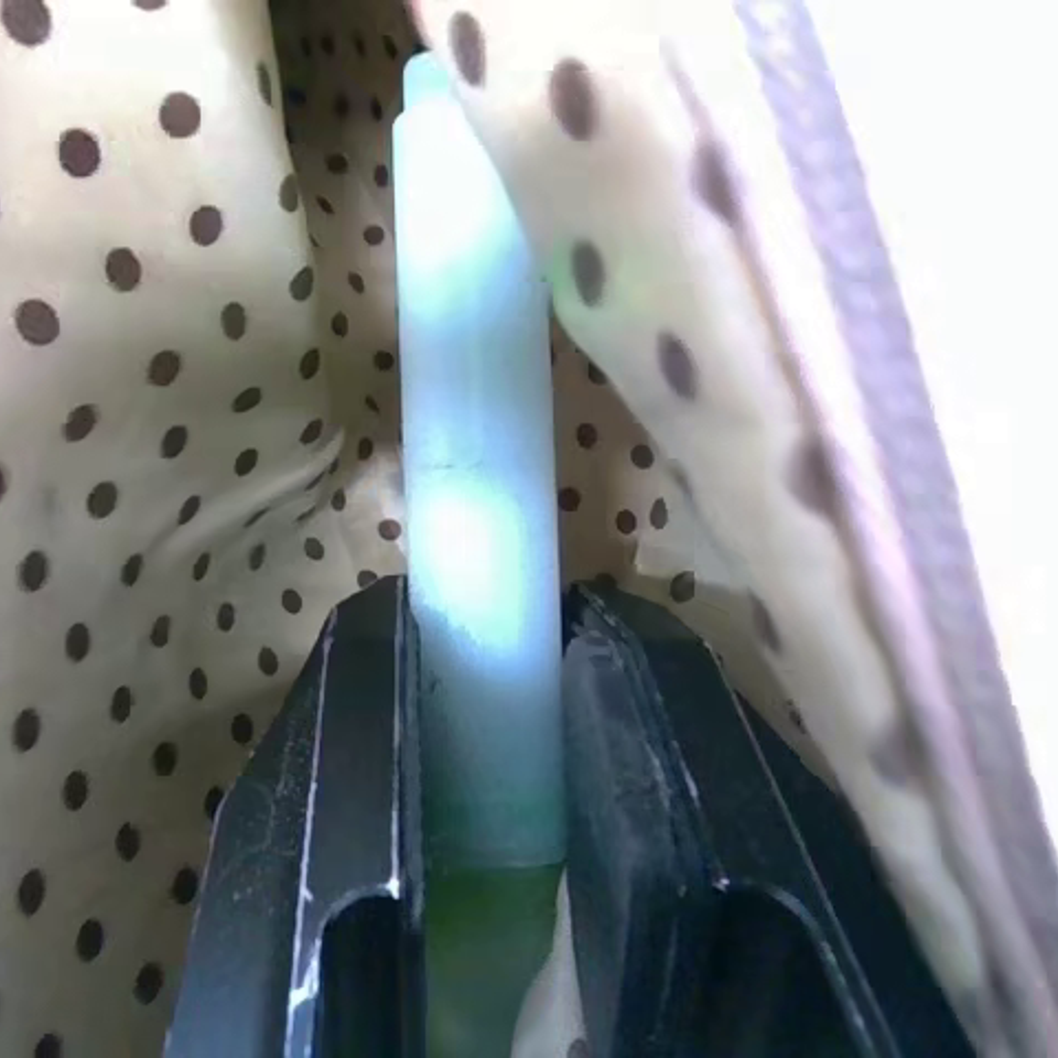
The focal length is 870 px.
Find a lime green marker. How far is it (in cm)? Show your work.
Pixel: (472, 397)
Opposite edges: (409, 558), (557, 552)
Span in the image = sqrt((557 - 409)^2 + (558 - 552)^2) = 148 px
True span ≈ 1.4 cm
Depth = focal length * true span / span in the image = 870 * 1.4 / 148 = 8.2 cm
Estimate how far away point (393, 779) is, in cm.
6.4
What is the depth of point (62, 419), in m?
0.07
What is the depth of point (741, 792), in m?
0.06
